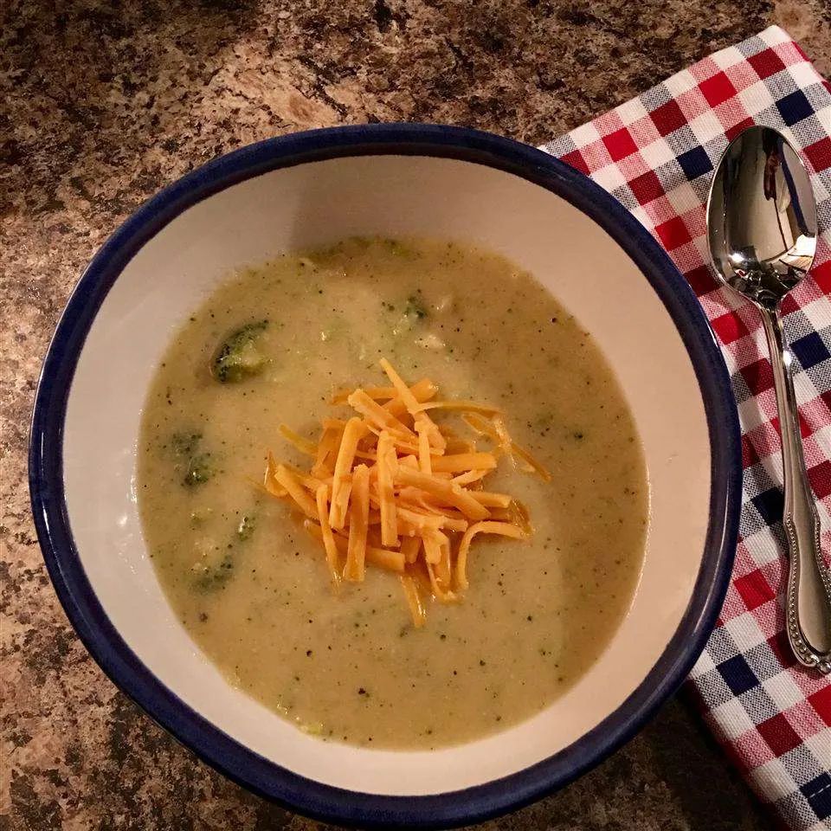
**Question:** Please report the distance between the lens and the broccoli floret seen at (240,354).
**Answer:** Depth: 0.349 m.

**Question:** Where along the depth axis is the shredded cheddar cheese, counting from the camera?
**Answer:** About 0.330 m.

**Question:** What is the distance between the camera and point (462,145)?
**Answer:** Point (462,145) sits about 0.337 m away.

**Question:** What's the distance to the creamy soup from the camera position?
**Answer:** Depth: 0.338 m.

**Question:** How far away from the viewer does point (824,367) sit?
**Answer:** Looks like 0.360 m.

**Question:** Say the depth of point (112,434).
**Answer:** About 0.343 m from the camera.

